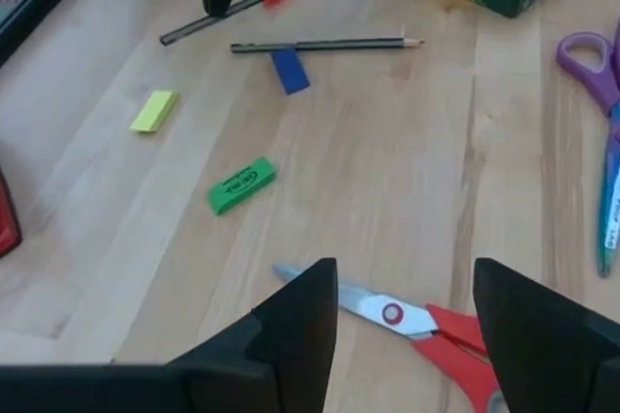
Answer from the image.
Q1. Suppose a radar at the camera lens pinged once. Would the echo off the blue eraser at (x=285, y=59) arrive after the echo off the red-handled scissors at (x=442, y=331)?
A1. yes

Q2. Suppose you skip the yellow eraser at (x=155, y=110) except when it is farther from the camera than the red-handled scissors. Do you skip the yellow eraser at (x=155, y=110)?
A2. no

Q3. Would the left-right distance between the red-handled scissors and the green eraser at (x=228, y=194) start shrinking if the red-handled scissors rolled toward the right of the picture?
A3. no

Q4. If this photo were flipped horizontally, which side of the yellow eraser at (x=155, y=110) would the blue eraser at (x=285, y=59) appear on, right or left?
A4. left

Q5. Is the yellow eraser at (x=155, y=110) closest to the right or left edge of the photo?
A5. left

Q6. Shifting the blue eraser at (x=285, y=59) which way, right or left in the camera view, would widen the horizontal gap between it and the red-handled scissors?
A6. left

